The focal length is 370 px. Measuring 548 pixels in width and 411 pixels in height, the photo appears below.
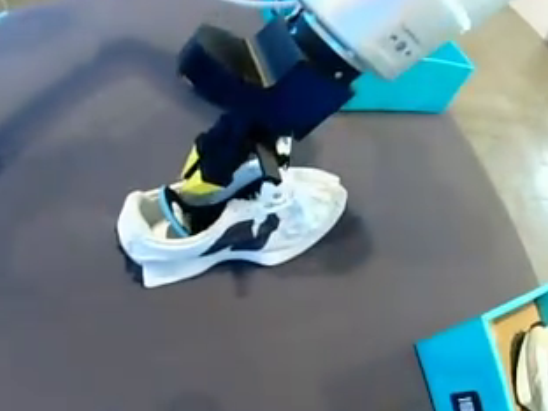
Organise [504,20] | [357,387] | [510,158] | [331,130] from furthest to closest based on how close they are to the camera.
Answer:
[504,20]
[510,158]
[331,130]
[357,387]

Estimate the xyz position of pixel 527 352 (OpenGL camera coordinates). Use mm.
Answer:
(387, -193, -428)

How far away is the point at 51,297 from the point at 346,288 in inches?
14.97

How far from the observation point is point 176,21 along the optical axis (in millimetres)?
718

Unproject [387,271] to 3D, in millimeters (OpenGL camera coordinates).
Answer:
(159, -88, -496)

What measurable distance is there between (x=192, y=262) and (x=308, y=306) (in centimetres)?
15.3

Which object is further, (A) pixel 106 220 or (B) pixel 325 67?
(A) pixel 106 220

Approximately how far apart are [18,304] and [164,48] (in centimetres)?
52.7

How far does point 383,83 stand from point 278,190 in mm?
327

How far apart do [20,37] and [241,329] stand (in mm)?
812

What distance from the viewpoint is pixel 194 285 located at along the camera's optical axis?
43.2cm

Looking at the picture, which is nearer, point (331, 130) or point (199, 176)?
point (199, 176)

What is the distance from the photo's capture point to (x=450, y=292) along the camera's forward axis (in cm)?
50.2

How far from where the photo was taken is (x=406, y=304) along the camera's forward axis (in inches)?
18.73

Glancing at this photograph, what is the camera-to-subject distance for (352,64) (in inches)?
9.39

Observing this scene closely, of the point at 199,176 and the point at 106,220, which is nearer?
the point at 199,176

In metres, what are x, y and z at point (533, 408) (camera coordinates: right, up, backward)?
(0.408, -0.279, -0.401)

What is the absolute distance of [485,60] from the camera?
2.713 meters

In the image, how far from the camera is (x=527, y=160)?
6.922 feet

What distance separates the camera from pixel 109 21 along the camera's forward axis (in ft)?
2.283

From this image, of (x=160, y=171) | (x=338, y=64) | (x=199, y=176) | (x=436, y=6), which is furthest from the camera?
(x=160, y=171)

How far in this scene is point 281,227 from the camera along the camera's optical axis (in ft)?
1.422

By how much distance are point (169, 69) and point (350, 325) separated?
527 mm
